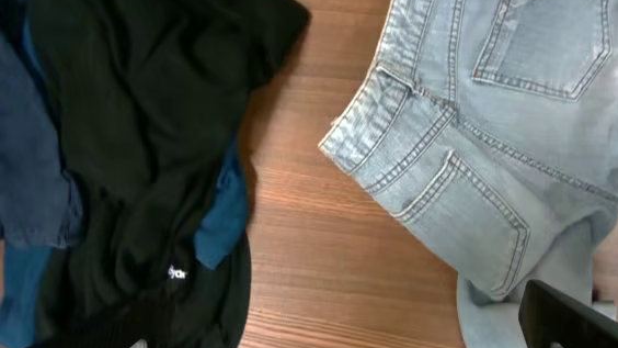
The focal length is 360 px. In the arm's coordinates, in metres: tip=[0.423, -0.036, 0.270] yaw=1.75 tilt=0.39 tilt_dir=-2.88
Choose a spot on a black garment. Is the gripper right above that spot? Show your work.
Black garment: at (161, 44)
Going straight down, the gripper lands at: (359, 186)
Gap right in the picture: about -0.160 m
Gap up in the picture: about 0.121 m
Picture right, in the arm's axes = (cos(yaw), sin(yaw)) = (cos(1.75), sin(1.75)) = (-0.178, 0.984)
Picture up, in the arm's axes = (-sin(yaw), cos(yaw)) = (-0.984, -0.178)
Move = gap right * picture right + gap up * picture up = -0.160 * (-0.178, 0.984) + 0.121 * (-0.984, -0.178) = (-0.091, -0.179) m
Target = tip + move = (0.423, -0.036) + (-0.091, -0.179) = (0.332, -0.215) m
Length of the move = sqrt((-0.091)^2 + (-0.179)^2) = 0.201 m
Lined up (within 0.02 m)? 0.201 >= 0.02, so no
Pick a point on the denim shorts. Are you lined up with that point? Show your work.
Denim shorts: at (522, 111)
Going straight down, the gripper lands at: (359, 186)
Gap right in the picture: about 0.166 m
Gap up in the picture: about 0.080 m
Picture right, in the arm's axes = (cos(yaw), sin(yaw)) = (cos(1.75), sin(1.75)) = (-0.178, 0.984)
Picture up, in the arm's axes = (-sin(yaw), cos(yaw)) = (-0.984, -0.178)
Move = gap right * picture right + gap up * picture up = 0.166 * (-0.178, 0.984) + 0.080 * (-0.984, -0.178) = (-0.108, 0.149) m
Target = tip + move = (0.423, -0.036) + (-0.108, 0.149) = (0.315, 0.113) m
Length of the move = sqrt((-0.108)^2 + 0.149^2) = 0.184 m
Lined up (within 0.02 m)? 0.184 >= 0.02, so no
